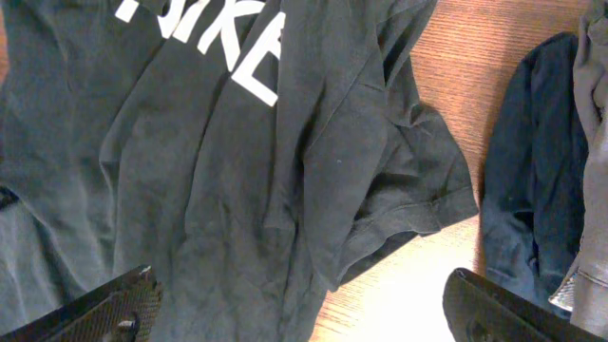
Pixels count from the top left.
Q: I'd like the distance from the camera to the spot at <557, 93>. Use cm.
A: 20.5
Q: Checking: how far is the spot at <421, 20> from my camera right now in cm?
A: 24.4
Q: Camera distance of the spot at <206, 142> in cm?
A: 30.8
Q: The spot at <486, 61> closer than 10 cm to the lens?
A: No.
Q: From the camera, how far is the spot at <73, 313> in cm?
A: 6.3
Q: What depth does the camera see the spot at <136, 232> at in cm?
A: 33.9
